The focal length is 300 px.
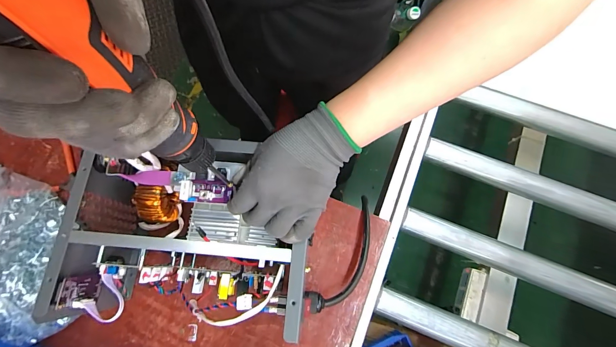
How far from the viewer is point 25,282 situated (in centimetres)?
40.7

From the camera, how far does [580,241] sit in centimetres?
125.4

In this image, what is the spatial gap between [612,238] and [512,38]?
4.884 ft

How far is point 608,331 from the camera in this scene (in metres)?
1.006

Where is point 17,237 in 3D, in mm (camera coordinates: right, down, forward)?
(-427, 95, 448)

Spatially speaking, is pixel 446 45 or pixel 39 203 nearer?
pixel 446 45

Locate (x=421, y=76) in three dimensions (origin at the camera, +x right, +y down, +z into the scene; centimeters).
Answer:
(9.9, -8.5, 26.6)

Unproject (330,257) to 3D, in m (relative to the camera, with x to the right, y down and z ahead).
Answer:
(0.034, 0.129, 0.466)

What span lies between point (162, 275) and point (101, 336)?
0.525 feet

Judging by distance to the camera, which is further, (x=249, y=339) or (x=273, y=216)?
(x=249, y=339)

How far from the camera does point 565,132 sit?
0.662 meters

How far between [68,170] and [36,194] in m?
0.055

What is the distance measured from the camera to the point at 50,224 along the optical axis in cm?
45.8

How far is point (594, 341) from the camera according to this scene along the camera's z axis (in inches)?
41.27

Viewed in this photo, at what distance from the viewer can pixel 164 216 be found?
15.84 inches

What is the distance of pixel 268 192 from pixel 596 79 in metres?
1.073

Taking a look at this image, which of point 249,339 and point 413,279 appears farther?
point 413,279

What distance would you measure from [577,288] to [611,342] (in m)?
0.817

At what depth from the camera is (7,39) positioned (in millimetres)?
111

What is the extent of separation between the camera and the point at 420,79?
267 millimetres

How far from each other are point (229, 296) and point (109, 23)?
13.55 inches

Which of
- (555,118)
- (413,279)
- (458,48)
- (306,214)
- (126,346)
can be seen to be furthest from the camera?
(413,279)

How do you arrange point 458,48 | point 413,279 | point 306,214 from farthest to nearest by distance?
1. point 413,279
2. point 306,214
3. point 458,48
